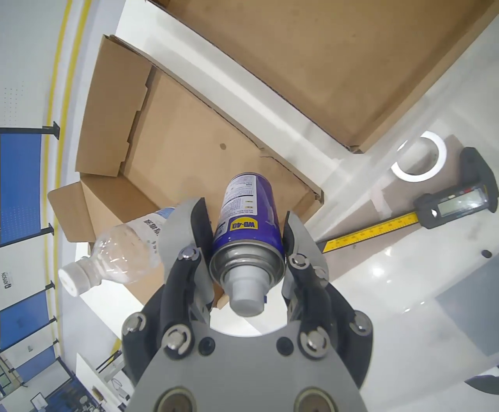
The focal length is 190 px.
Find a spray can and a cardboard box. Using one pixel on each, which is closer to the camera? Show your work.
Spray can: at (246, 263), depth ≈ 10.0 cm
Cardboard box: at (154, 146), depth ≈ 30.1 cm
Compare the depths: 10.0 < 30.1
Closer: spray can
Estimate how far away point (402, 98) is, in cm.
16.9
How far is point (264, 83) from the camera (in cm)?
21.4
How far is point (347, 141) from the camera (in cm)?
20.3
